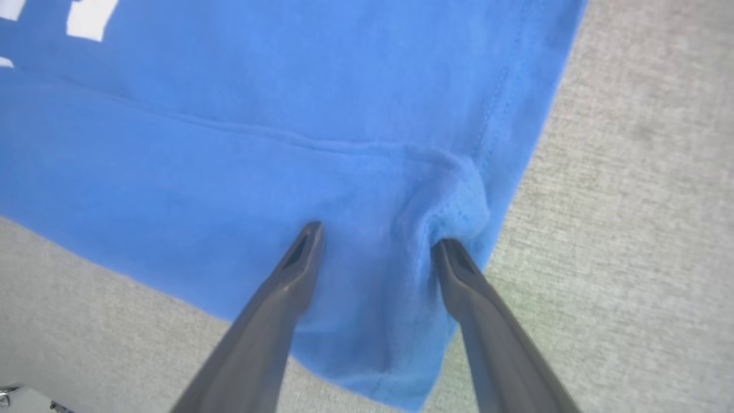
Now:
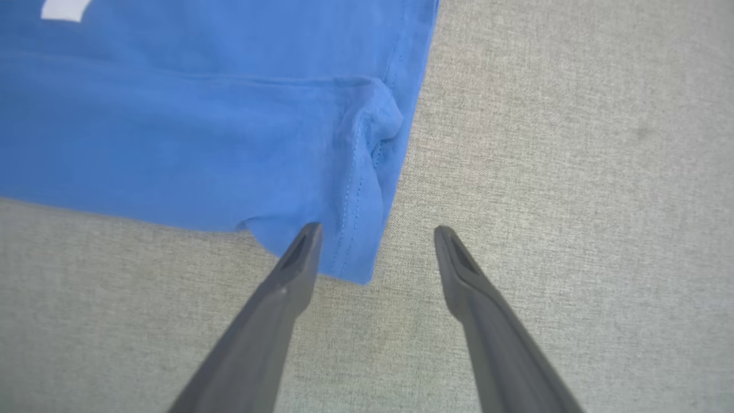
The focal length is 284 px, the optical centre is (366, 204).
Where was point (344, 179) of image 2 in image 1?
[402, 289]
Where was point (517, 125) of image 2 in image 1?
[677, 222]
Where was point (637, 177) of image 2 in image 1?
out of view
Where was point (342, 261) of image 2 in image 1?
[388, 385]
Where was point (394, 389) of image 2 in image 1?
out of view
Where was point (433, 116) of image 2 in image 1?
[545, 197]
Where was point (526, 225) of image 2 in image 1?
[653, 366]
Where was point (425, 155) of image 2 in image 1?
[522, 253]
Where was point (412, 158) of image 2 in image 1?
[502, 256]
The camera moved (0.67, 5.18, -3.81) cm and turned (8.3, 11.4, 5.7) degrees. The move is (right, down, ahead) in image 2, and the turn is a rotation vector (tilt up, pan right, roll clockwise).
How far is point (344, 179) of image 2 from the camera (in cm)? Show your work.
In image 1: (402, 289)
Lens distortion: small
With the camera's turn undone = (402, 289) rotated by (-8.3, -11.4, -5.7) degrees = (356, 334)
Disparity in y = 334 − 179 = 155 px
Pixels from centre = 334 − 204 = 130 px
Depth = (focal length × move down − pixels from centre × move ahead) ÷ disparity = (284 × 5.18 − 130 × (-3.81)) ÷ 155 = (1471.12 − (-495.3)) ÷ 155 = 1966.42 ÷ 155 = 12.7 cm
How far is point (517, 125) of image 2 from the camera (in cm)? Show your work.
In image 1: (677, 222)
Lens distortion: too large to triangulate
Estimated depth ≈ 14.5 cm
